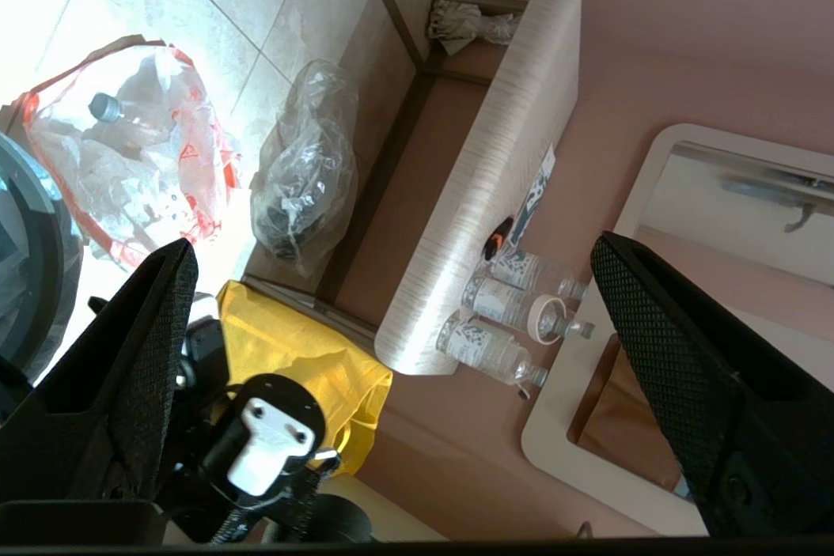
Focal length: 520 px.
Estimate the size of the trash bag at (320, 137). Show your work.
Physical size ≈ 37.3 cm
Edge pixels: (281, 260), (342, 69)
Apparent size = √((342 - 281)² + (260 - 69)²) = 201 px
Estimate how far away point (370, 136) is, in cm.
117.7
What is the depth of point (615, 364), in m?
0.943
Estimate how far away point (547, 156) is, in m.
1.041
